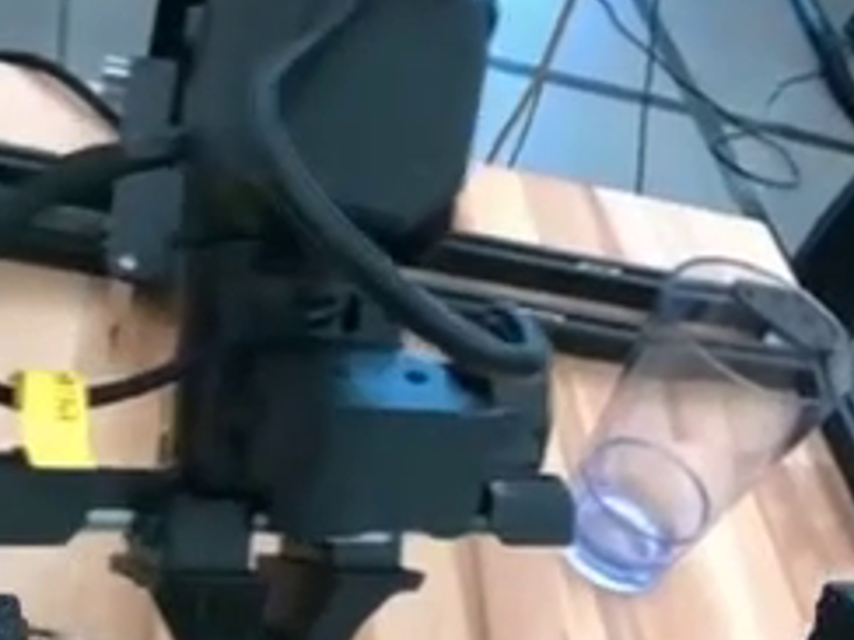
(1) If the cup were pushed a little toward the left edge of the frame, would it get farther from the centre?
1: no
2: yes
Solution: 1
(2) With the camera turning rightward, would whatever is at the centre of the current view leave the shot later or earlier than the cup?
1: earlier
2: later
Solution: 1
